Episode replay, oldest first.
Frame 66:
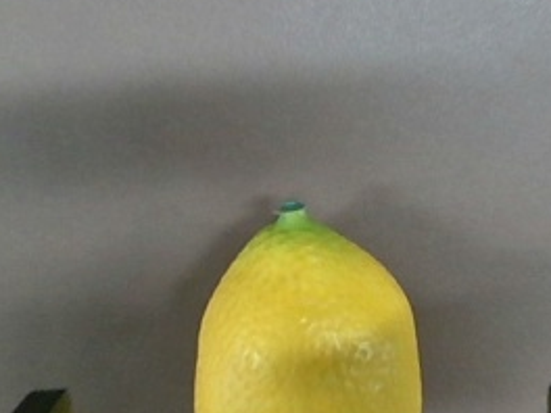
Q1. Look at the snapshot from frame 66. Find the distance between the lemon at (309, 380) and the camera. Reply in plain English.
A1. It's about 205 mm away.

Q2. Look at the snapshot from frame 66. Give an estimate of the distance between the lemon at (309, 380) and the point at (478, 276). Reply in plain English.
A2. My estimate is 73 mm.

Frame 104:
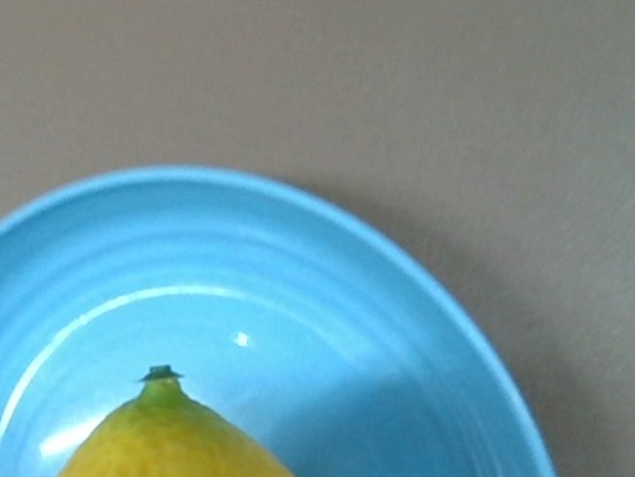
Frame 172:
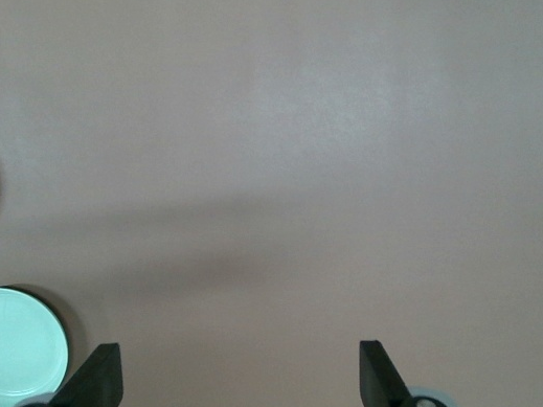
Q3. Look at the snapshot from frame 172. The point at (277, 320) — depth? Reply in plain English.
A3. The depth is 626 mm.

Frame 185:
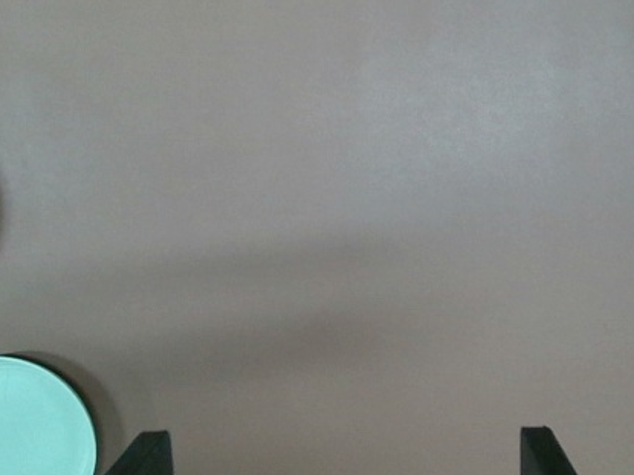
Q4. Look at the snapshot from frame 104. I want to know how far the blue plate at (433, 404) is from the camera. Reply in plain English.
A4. Close to 167 mm.

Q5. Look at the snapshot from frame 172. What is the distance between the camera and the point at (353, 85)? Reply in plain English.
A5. It's about 575 mm away.

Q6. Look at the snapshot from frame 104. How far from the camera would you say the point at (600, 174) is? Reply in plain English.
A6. 174 mm, roughly.

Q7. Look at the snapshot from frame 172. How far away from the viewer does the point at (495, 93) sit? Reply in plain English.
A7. 576 mm from the camera.

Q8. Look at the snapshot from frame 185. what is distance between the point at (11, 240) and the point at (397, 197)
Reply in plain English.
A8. Around 411 mm.

